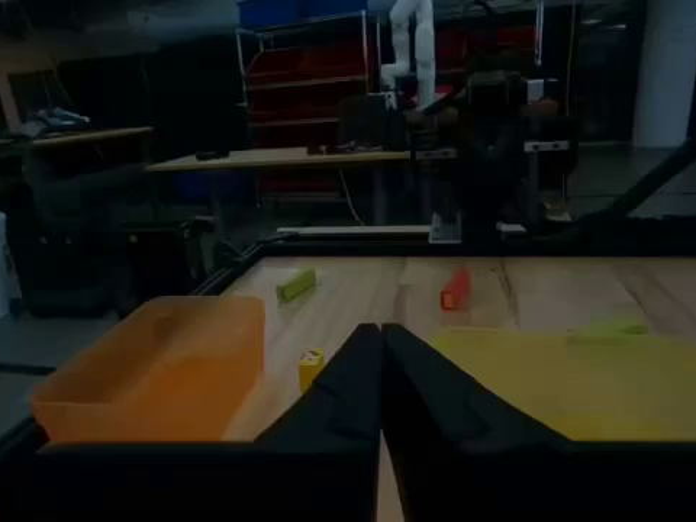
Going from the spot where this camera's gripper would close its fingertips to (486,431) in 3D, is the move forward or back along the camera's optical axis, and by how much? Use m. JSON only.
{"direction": "back", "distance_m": 0.050}

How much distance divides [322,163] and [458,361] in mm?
2609

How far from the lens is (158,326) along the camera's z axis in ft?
1.594

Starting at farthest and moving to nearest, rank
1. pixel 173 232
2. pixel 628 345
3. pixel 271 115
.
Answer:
pixel 271 115
pixel 173 232
pixel 628 345

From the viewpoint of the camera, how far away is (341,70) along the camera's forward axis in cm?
362.0

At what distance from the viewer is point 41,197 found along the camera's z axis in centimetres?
298.8

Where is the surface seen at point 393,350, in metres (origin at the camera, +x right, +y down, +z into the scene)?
(0.009, 0.017, 0.089)

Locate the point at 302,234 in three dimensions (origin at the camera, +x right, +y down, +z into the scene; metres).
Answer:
(-0.086, -0.050, 0.875)

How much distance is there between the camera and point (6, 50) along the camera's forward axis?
11.696ft

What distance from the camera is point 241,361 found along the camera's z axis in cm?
41.1

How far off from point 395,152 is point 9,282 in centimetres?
252.7

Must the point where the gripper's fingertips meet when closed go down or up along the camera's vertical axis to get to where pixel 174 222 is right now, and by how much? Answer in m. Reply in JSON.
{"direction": "up", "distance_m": 0.227}

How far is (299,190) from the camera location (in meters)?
3.736

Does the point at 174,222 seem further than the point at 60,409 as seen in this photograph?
Yes

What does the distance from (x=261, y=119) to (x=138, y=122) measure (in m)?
1.076

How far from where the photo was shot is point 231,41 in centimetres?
375.4

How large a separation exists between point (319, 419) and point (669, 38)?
564.2 centimetres

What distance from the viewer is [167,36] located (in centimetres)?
379.6

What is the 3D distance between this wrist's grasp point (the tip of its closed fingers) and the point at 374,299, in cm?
49.5

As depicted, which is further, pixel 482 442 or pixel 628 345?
pixel 628 345

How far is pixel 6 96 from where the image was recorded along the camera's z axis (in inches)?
141.53

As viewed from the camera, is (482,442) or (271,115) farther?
(271,115)

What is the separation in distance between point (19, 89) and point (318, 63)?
2391mm

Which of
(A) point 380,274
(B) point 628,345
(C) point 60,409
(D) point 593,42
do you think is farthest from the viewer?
(D) point 593,42

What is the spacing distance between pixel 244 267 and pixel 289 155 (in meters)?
2.428

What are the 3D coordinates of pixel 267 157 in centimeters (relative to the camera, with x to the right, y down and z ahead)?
(-54.1, -69.4, 314.4)

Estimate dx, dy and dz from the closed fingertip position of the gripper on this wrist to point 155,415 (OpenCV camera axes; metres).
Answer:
(-0.140, 0.086, 0.207)
